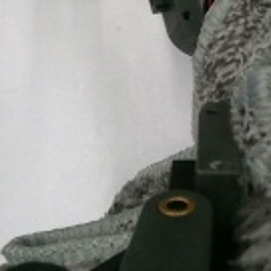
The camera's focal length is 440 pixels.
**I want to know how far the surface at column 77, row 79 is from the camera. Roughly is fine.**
Estimated at 0.23 metres.

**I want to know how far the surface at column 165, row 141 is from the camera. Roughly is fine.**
Estimated at 0.20 metres.

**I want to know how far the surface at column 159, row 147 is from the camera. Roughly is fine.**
Estimated at 0.20 metres.

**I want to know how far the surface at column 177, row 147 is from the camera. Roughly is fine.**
Estimated at 0.20 metres.

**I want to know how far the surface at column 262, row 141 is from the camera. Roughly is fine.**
Estimated at 0.08 metres.

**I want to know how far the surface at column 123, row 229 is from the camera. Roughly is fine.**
Estimated at 0.10 metres.

